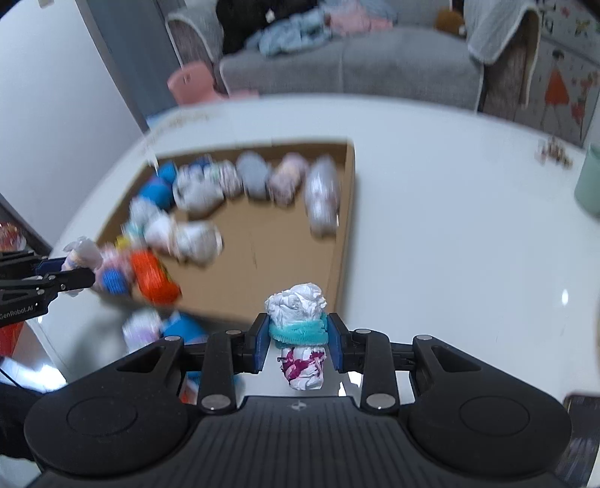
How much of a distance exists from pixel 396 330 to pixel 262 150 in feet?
0.825

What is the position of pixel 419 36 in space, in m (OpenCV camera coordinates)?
(0.496, -0.919, 0.806)

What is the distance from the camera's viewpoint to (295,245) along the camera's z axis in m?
0.275

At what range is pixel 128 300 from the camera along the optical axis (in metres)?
0.266

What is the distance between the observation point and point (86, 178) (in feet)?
3.303

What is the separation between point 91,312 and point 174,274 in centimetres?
14.6

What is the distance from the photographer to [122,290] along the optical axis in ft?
0.866

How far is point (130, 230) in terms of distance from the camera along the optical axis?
0.288m

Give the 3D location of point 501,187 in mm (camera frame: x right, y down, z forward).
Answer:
(250, -88, 271)

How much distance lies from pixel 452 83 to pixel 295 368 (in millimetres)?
1054

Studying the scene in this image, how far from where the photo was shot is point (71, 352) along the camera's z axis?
0.259m

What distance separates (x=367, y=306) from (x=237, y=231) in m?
0.159

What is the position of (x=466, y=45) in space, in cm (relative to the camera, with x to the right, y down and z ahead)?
(66.4, -84.5, 71.2)

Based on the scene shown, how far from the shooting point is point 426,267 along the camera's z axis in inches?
9.37

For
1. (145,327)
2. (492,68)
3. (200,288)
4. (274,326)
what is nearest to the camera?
(274,326)

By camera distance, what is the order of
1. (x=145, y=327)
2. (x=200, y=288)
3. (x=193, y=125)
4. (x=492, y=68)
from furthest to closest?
(x=492, y=68) → (x=193, y=125) → (x=200, y=288) → (x=145, y=327)

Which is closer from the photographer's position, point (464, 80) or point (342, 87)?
point (464, 80)

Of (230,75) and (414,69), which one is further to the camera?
(230,75)

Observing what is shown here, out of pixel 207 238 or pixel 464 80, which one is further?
pixel 464 80

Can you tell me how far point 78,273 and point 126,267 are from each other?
113 millimetres

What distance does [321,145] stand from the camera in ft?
0.983

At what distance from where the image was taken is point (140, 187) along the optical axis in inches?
13.67

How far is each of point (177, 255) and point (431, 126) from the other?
1.276 feet
